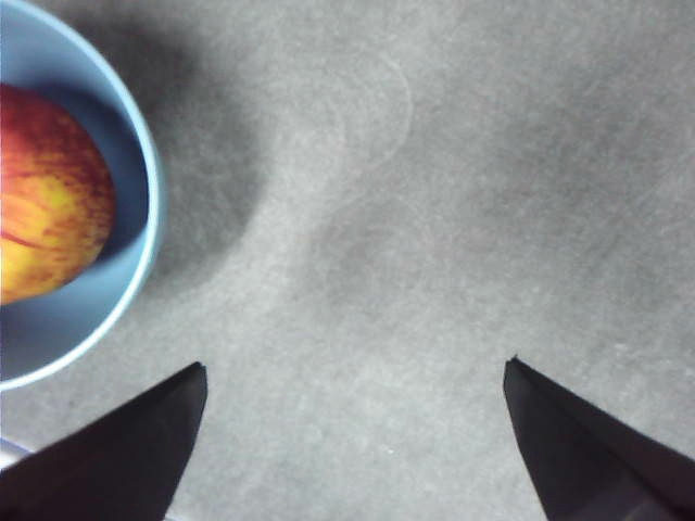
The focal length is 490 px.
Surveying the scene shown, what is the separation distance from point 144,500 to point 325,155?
0.146 m

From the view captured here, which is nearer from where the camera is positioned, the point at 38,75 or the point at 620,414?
the point at 38,75

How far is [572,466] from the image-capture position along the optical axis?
3.56 inches

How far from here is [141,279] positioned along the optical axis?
6.09 inches

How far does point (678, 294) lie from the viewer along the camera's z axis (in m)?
0.222

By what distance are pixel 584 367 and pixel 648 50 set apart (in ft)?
0.465

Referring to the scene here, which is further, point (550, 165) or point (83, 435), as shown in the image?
point (550, 165)

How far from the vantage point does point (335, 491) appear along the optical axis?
0.216 m

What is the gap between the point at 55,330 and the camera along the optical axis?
172mm

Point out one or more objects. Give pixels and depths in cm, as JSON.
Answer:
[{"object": "apple", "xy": [43, 195], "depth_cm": 14.1}, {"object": "bowl", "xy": [127, 164], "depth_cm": 19.4}]

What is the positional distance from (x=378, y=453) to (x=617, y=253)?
138 millimetres

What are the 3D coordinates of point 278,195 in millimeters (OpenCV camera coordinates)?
(-33, -27, 205)

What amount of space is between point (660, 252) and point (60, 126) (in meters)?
0.241

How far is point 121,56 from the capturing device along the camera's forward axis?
0.197 metres

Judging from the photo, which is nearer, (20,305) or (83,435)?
(83,435)

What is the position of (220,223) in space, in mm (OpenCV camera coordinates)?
(-56, -15, 204)

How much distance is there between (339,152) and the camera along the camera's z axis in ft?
0.675

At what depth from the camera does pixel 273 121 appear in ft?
0.665
